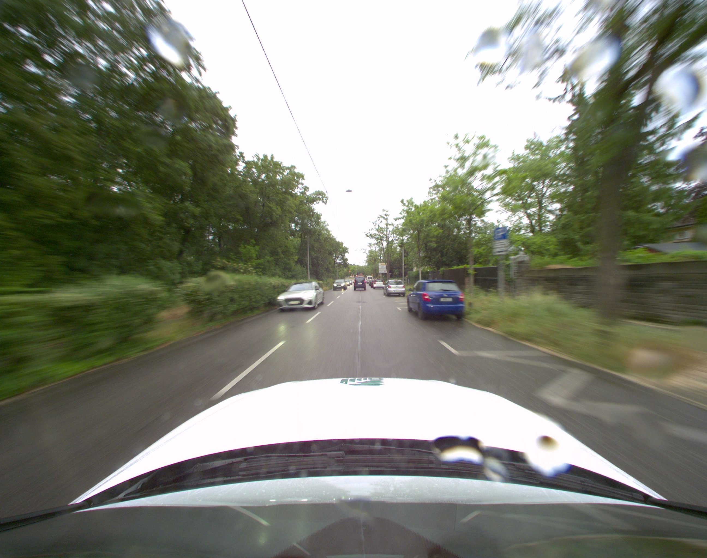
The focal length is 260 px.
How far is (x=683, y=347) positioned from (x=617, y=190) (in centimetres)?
296

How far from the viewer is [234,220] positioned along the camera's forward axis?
85.6 ft

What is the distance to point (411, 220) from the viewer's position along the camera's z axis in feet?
65.1

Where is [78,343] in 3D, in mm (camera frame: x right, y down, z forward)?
(-5364, 1249, 5076)

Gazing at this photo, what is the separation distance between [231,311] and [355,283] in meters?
25.0

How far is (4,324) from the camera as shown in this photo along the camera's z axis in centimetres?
380

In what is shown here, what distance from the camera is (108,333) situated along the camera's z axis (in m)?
5.30

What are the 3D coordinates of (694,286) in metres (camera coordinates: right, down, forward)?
(8.23, 0.21, 6.49)

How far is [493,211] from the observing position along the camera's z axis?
38.1ft

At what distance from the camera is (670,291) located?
700 cm

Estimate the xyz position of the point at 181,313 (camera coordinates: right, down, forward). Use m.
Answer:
(-5.78, 1.16, 8.64)

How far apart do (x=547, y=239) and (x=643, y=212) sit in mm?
5779

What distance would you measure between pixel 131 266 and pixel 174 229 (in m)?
3.85

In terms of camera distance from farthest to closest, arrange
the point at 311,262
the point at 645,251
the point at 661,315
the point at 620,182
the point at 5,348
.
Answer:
the point at 311,262
the point at 645,251
the point at 661,315
the point at 620,182
the point at 5,348

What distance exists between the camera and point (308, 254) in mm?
52365

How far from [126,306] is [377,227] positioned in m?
47.3

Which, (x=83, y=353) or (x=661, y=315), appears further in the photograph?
(x=661, y=315)

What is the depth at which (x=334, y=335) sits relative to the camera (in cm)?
716

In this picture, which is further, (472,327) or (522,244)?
(522,244)

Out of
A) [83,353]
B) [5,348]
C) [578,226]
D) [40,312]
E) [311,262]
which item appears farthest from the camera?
[311,262]

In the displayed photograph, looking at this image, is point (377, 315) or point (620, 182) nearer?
point (620, 182)

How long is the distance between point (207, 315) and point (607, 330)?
1155 centimetres

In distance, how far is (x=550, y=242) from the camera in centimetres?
1822
